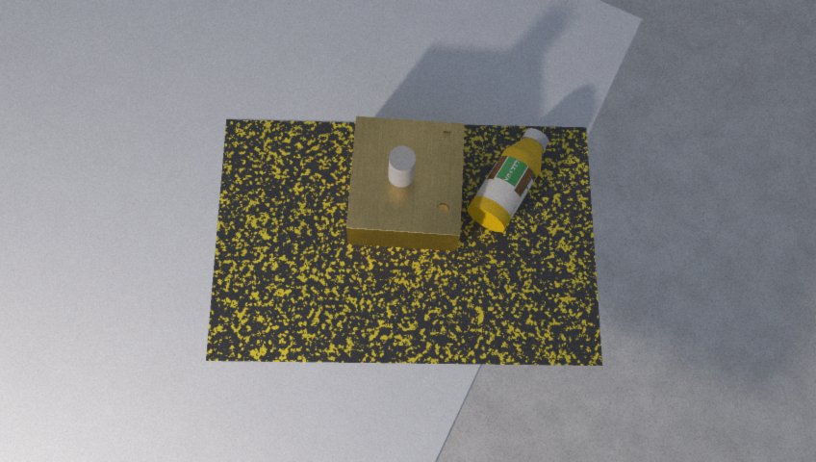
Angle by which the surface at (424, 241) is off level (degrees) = 90
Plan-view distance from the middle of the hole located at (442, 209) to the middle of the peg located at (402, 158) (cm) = 6.1
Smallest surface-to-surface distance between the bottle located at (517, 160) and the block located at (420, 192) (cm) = 1.0
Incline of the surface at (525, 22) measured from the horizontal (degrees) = 0
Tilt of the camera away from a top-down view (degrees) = 18
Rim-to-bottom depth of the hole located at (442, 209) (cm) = 0.5
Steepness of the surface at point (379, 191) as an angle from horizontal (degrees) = 0
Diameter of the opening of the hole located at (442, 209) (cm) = 1.4
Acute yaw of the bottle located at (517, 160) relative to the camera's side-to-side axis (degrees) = 58
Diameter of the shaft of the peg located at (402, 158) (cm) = 2.9
